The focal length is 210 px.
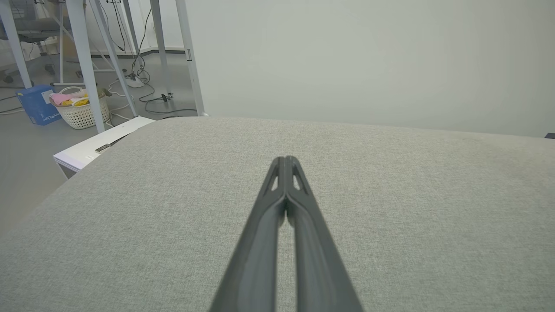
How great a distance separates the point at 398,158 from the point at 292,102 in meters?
0.418

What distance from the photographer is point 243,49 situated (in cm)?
62.1

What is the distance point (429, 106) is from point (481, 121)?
0.181 m

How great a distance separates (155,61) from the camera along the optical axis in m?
2.401

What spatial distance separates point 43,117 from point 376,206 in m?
1.849

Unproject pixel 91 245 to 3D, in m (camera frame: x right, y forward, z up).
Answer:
(-0.199, 0.214, -0.103)

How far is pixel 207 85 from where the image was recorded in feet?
2.303

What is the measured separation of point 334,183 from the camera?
289 mm

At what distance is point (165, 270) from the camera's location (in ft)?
0.649

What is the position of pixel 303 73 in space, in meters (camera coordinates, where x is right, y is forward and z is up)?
(0.075, 0.638, 0.225)

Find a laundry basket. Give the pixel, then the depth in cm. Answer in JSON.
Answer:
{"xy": [80, 108], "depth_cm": 112.1}

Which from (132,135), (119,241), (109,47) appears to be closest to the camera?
(119,241)

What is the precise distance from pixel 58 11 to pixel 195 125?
2.600m

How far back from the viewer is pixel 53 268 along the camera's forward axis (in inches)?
7.56

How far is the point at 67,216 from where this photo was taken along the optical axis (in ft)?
0.808

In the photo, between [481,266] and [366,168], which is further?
[366,168]

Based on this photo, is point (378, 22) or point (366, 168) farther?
point (378, 22)

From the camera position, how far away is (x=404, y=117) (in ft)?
2.193
